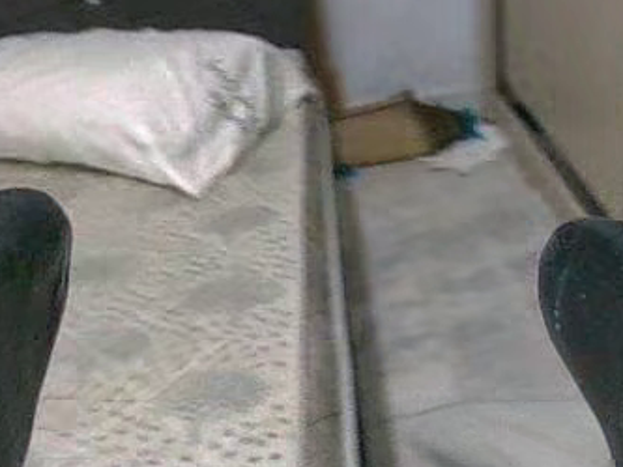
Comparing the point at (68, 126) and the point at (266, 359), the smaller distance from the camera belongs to the point at (266, 359).
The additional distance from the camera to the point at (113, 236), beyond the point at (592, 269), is 81.6 cm.
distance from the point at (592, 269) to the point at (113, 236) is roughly 86.1 cm
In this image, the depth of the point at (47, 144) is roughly 108.5 cm.
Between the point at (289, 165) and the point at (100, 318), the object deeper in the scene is the point at (289, 165).
